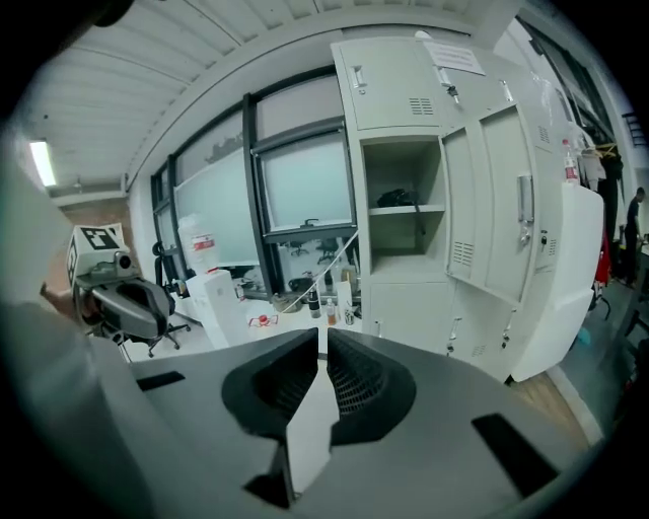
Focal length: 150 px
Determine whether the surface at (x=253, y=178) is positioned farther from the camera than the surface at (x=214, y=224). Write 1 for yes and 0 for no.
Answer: 0
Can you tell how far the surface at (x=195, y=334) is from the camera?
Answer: around 1.59 m
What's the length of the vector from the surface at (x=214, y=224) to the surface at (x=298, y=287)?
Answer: around 1.28 m
